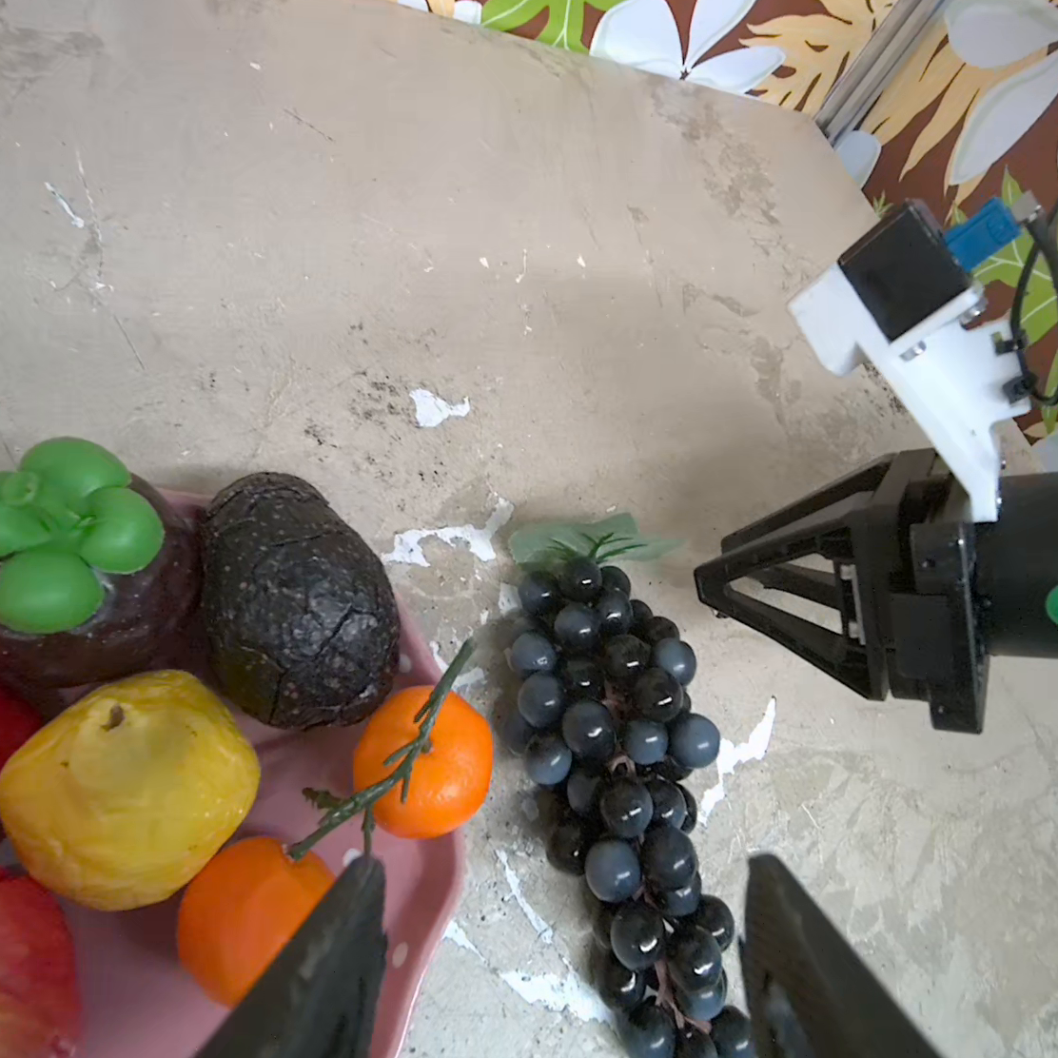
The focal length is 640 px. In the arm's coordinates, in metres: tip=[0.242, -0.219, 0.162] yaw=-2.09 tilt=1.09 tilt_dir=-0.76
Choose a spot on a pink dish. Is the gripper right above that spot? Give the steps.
Pink dish: pixel (147, 1012)
Where the gripper would land: (374, 938)
Error right in the image ~ -0.059 m
Error up in the image ~ -0.018 m
Image right, in the arm's axes = (cos(yaw), sin(yaw)) = (cos(-2.09), sin(-2.09)) = (-0.496, -0.868)
Image up, in the arm's axes = (-sin(yaw), cos(yaw)) = (0.868, -0.496)
Move = error right * image right + error up * image up = -0.059 * (-0.496, -0.868) + (-0.018) * (0.868, -0.496) = (0.014, 0.060) m
Target = tip + move = (0.242, -0.219) + (0.014, 0.060) = (0.256, -0.159) m
Length of the move = sqrt(0.014**2 + 0.060**2) = 0.062 m
Lined up (within 0.02 m)? 0.062 >= 0.02, so no
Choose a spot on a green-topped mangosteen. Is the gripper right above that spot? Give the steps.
Green-topped mangosteen: pixel (66, 565)
Where the gripper would land: (374, 938)
Error right in the image ~ -0.099 m
Error up in the image ~ 0.070 m
Image right, in the arm's axes = (cos(yaw), sin(yaw)) = (cos(-2.09), sin(-2.09)) = (-0.496, -0.868)
Image up, in the arm's axes = (-sin(yaw), cos(yaw)) = (0.868, -0.496)
Move = error right * image right + error up * image up = -0.099 * (-0.496, -0.868) + 0.070 * (0.868, -0.496) = (0.110, 0.051) m
Target = tip + move = (0.242, -0.219) + (0.110, 0.051) = (0.352, -0.168) m
Length of the move = sqrt(0.110**2 + 0.051**2) = 0.121 m
Lined up (within 0.02 m)? 0.121 >= 0.02, so no
